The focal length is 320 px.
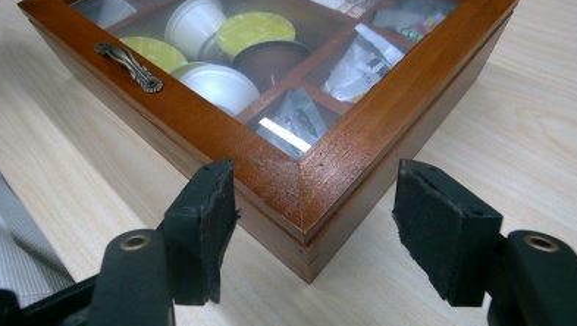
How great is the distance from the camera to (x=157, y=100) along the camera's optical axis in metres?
0.149

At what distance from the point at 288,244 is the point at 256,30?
14.0 centimetres

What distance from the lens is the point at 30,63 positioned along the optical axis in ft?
0.902

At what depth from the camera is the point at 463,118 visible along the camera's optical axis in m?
0.213

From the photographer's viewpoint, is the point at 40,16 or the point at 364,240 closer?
the point at 364,240

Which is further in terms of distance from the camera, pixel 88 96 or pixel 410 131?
pixel 88 96

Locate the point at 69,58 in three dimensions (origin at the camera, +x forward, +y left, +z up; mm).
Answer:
(206, 143, 69)

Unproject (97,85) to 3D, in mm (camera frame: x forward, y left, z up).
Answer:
(197, 119, 48)

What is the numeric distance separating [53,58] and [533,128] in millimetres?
379

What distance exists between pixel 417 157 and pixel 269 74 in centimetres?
10.3

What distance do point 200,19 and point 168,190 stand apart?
117mm

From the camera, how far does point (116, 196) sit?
193 millimetres

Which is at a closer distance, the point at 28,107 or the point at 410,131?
the point at 410,131

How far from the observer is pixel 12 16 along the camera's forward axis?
32.3 centimetres

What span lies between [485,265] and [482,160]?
148 millimetres

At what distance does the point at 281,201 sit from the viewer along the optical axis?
11.8 cm

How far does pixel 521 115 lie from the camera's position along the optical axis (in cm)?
21.2

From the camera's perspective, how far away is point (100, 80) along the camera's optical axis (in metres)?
0.176

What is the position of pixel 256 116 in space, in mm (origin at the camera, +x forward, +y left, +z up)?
(153, 15, 22)

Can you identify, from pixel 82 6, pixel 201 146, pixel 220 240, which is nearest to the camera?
pixel 220 240

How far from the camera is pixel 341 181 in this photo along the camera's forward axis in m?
0.121

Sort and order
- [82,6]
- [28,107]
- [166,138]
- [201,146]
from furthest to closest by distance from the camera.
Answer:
[28,107] → [82,6] → [166,138] → [201,146]

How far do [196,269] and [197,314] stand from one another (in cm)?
9.8
